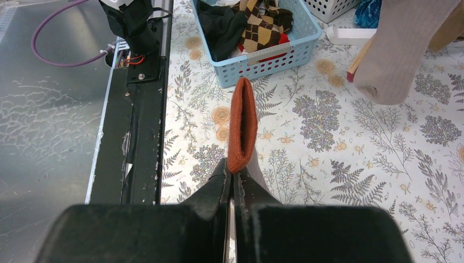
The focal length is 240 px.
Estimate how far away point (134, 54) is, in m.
0.54
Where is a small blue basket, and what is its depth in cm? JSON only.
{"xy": [274, 61], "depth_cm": 45.3}
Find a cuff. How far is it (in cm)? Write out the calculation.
Position in the image: (242, 123)
Edges: (229, 124), (257, 126)
Size in pixels = √((257 - 229)² + (126 - 124)²) = 28 px
Real size ≈ 1.5 cm
Distance from the camera = focal length · real size / size in pixels = 240 · 1.5 / 28 = 12.9 cm
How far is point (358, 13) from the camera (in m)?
0.51
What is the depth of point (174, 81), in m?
0.52
